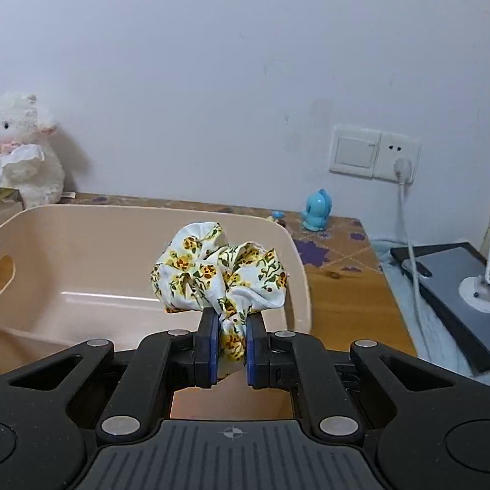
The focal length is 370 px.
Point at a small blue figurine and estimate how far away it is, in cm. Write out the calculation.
Position in the image: (317, 210)
Opposite edges: (310, 230), (323, 189)
Span in the image = √((323 − 310)² + (230 − 189)²) = 43 px
Physical span ≈ 7.7 cm
Depth = focal length × physical span ÷ span in the image = 370 × 7.7 ÷ 43 = 66.3 cm
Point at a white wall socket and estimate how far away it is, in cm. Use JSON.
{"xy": [376, 150], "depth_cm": 64.4}
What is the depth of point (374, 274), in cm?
52.9
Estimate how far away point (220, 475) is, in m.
0.046
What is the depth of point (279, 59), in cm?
59.0
